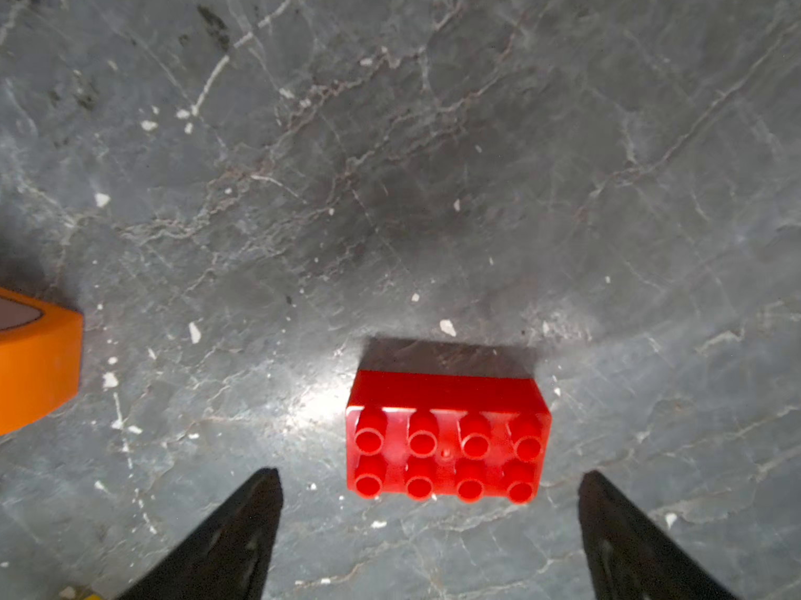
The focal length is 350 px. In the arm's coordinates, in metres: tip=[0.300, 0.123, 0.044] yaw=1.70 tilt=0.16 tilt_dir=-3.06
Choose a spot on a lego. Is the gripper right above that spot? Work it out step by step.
Lego: at (440, 434)
Where the gripper would land: (436, 446)
Error right in the picture ≈ 0.001 m
Error up in the picture ≈ 0.002 m
Picture right, in the arm's axes = (cos(yaw), sin(yaw)) = (cos(1.70), sin(1.70)) = (-0.129, 0.992)
Picture up, in the arm's axes = (-sin(yaw), cos(yaw)) = (-0.992, -0.129)
Move = error right * picture right + error up * picture up = 0.001 * (-0.129, 0.992) + 0.002 * (-0.992, -0.129) = (-0.002, 0.001) m
Goal = tip + move = (0.300, 0.123) + (-0.002, 0.001) = (0.298, 0.124) m
Distance to move = sqrt((-0.002)^2 + 0.001^2) = 0.002 m
Lined up (within 0.02 m)? 0.002 < 0.02, so yes
